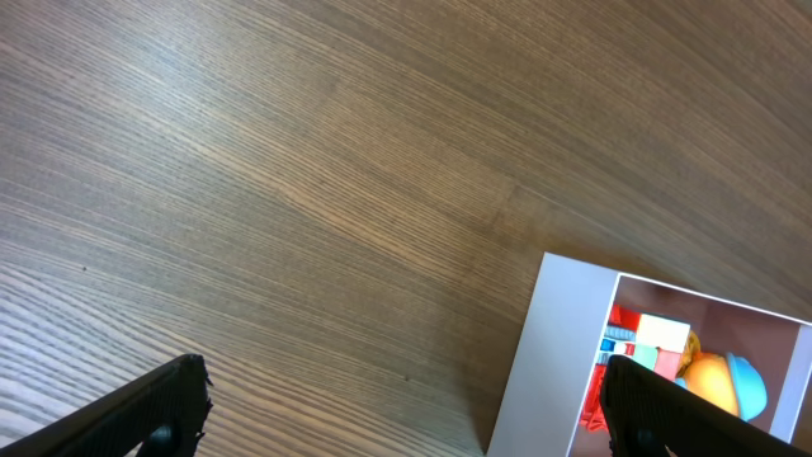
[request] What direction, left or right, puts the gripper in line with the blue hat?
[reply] right
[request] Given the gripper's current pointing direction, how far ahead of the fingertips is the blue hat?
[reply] 17.6 cm
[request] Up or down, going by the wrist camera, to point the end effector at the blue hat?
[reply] down
